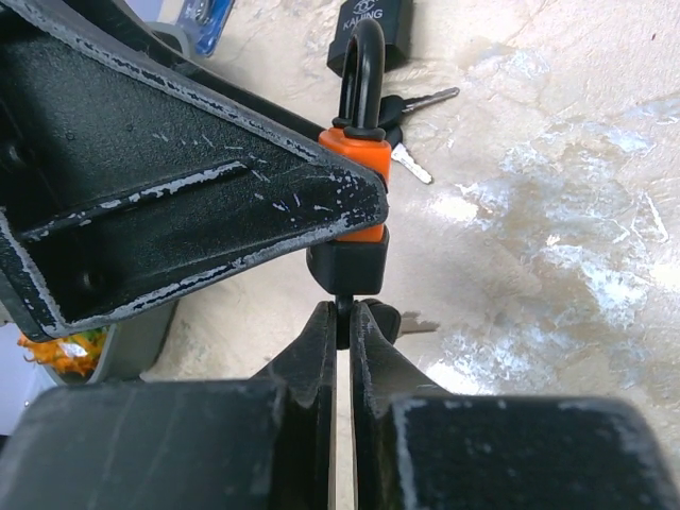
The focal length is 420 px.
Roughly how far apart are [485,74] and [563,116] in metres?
0.055

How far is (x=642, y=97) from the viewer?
195 millimetres

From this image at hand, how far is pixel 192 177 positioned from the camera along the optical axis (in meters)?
0.094

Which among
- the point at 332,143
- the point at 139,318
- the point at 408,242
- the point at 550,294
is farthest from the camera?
the point at 139,318

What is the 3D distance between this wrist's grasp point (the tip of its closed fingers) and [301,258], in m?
0.169

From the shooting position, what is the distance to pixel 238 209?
0.100 meters

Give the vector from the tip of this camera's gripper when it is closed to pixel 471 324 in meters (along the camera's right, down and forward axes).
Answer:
(0.069, 0.017, 0.080)

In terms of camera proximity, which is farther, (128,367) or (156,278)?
(128,367)

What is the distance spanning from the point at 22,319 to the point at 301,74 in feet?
1.002

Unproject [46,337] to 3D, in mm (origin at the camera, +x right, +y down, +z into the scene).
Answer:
(-66, 17, 90)

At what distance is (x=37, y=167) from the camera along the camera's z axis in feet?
0.294

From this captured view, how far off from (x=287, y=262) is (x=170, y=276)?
221 millimetres

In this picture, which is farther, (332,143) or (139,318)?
(139,318)

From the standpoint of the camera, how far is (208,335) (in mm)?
369

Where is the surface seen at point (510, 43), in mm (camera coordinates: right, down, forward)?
(93, -126, 238)

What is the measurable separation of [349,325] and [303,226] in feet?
0.134

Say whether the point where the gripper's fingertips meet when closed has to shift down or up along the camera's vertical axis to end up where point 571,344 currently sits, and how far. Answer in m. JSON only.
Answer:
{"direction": "down", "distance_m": 0.022}

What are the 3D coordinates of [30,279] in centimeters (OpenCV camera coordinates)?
(-6.5, 0.4, 8.5)

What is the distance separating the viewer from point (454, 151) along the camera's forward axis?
0.820ft

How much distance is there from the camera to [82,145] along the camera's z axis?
0.090m

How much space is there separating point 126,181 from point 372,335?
6.9 centimetres

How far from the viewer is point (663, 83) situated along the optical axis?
191 mm

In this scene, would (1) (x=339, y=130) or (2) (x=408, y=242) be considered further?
(2) (x=408, y=242)

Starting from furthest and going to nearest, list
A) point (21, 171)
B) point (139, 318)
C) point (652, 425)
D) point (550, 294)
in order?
point (139, 318) → point (550, 294) → point (652, 425) → point (21, 171)

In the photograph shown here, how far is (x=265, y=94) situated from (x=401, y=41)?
0.150 meters

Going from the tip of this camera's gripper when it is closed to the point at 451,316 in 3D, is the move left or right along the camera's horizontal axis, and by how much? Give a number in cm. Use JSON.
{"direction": "right", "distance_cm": 6.0}

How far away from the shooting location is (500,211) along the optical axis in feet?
0.748
